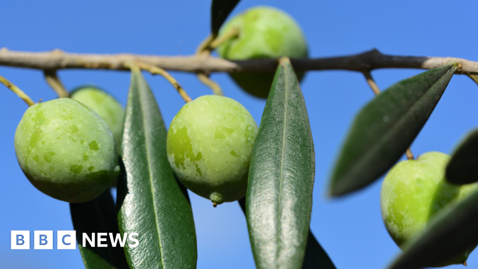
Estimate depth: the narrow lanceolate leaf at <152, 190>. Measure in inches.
Along the camera's viewing axis, the narrow lanceolate leaf at <152, 190> is 4.6 inches out.
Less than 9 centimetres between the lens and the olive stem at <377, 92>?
no
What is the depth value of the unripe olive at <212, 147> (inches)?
In this image, the depth of the unripe olive at <212, 147> is roughly 4.3 inches.
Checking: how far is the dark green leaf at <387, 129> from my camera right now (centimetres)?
From the viewpoint of this photo, the dark green leaf at <387, 129> is 9.2 centimetres away.
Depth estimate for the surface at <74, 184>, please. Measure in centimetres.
The surface at <74, 184> lies at roughly 11.0 centimetres from the camera.
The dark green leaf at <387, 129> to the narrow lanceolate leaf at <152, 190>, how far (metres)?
From the dark green leaf at <387, 129> to the narrow lanceolate leaf at <152, 190> it is 0.054 metres.
